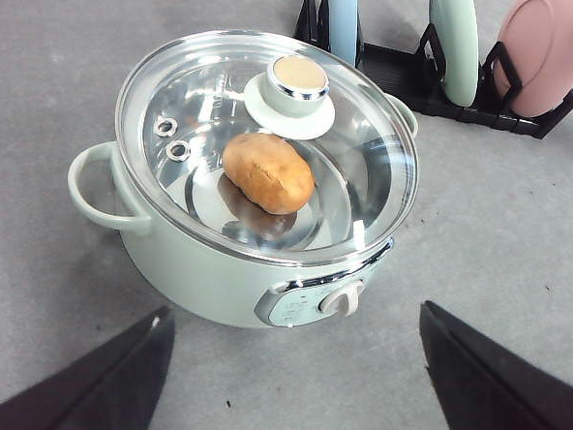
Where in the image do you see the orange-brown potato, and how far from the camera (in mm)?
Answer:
x=268, y=173, 381 mm
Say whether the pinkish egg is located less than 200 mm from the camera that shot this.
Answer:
No pinkish egg in view
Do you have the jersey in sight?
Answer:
No
